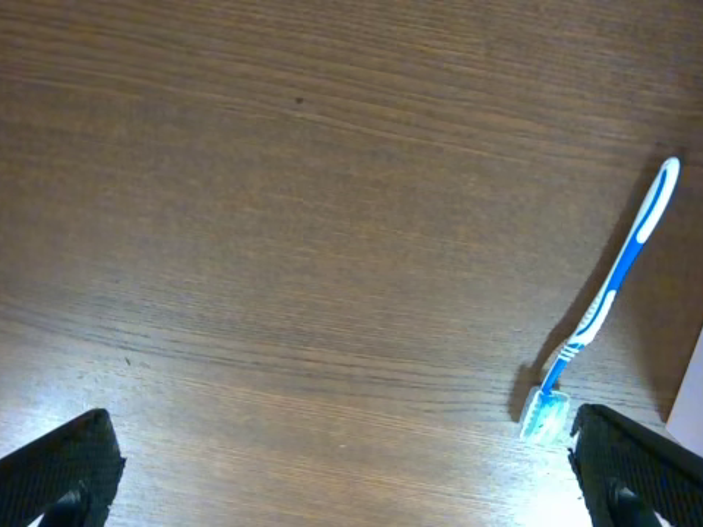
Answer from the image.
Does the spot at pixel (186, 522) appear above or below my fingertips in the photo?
Below.
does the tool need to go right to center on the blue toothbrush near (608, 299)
Yes.
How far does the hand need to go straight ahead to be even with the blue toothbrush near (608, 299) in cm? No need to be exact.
17 centimeters.
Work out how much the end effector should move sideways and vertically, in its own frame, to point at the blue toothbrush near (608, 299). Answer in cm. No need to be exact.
Right by 15 centimeters and down by 7 centimeters.
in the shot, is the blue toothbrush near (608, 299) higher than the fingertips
Yes.
